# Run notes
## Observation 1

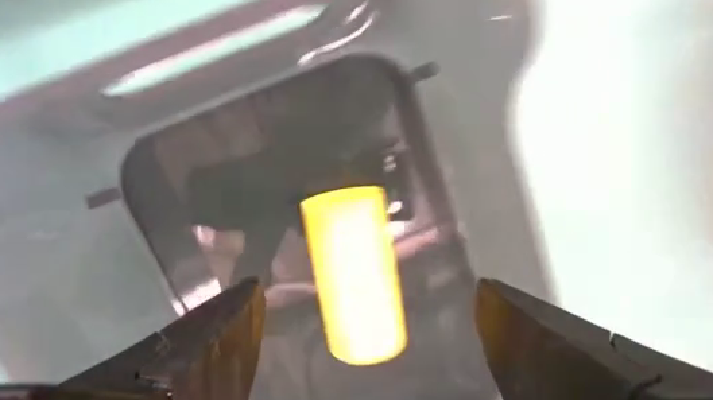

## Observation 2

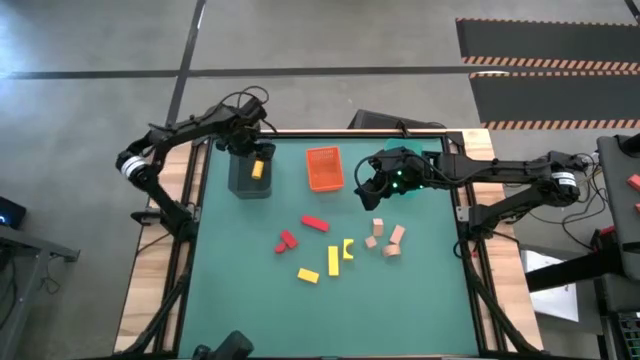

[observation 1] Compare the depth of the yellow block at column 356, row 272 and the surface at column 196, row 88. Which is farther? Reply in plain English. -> Of the yellow block at column 356, row 272 and the surface at column 196, row 88, the more remote from the camera is the surface at column 196, row 88.
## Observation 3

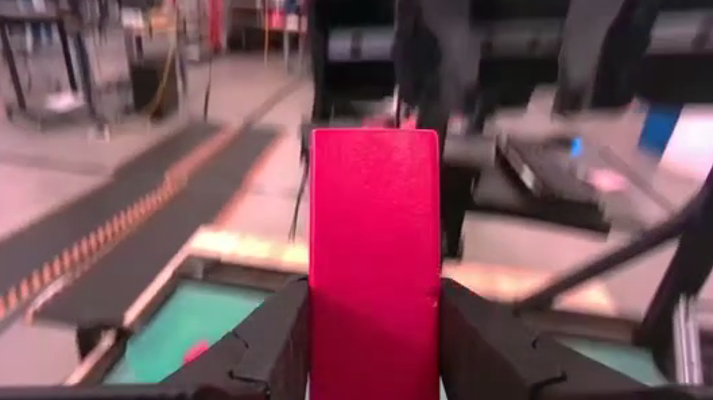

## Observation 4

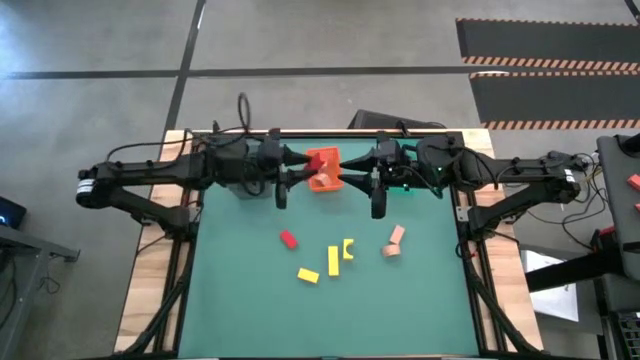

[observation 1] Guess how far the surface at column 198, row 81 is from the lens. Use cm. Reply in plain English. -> The camera depth at the surface at column 198, row 81 is 16.7 cm.
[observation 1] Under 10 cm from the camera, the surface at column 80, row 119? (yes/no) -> no
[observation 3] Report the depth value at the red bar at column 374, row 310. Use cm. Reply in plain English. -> Judging by eye, the red bar at column 374, row 310 is 9.7 cm from the camera.
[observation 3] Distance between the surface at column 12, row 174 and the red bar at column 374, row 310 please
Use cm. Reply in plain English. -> The real-world distance between the surface at column 12, row 174 and the red bar at column 374, row 310 is approximately 353.5 cm.
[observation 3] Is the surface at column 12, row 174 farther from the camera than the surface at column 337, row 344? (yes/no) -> yes
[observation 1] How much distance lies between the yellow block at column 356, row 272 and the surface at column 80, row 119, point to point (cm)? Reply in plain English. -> The actual distance between the yellow block at column 356, row 272 and the surface at column 80, row 119 is close to 12.1 cm.
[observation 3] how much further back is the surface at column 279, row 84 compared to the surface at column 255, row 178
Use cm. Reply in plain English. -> How much farther the surface at column 279, row 84 is than the surface at column 255, row 178 from the camera: 234.2 cm.
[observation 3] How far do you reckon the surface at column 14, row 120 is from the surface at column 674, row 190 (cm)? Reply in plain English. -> The segment joining the surface at column 14, row 120 and the surface at column 674, row 190 has a length of 550.4 cm.
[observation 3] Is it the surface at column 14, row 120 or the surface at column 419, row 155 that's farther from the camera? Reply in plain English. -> Between the surface at column 14, row 120 and the surface at column 419, row 155, the greater distance from the camera belongs to the surface at column 14, row 120.
